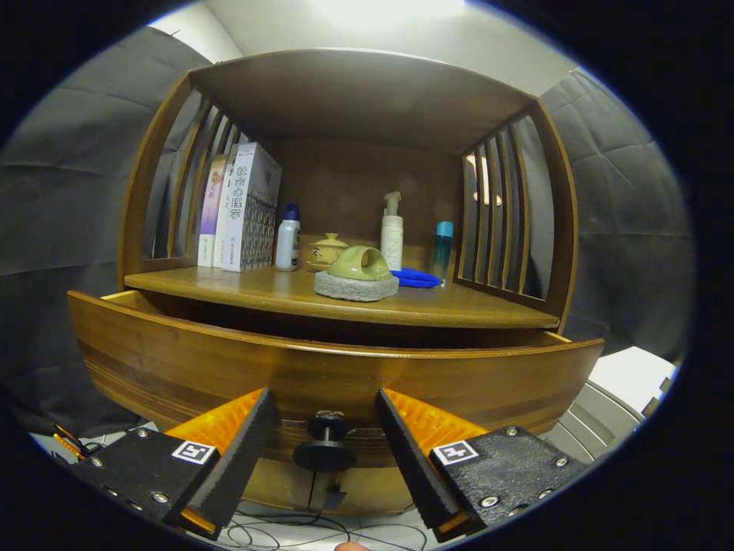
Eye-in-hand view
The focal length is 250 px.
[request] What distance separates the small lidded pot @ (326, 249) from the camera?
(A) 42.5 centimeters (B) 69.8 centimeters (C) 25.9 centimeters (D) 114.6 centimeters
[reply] A
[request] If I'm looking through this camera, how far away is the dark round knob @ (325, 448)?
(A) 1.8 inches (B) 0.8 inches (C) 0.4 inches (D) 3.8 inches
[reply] D
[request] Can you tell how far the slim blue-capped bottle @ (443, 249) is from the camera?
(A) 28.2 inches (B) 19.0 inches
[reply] B
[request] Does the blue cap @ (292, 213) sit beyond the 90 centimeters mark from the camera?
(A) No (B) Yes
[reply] A
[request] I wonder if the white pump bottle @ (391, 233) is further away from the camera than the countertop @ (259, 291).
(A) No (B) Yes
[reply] B
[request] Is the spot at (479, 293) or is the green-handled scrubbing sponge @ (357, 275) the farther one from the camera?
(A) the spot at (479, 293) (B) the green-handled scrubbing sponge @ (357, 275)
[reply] A
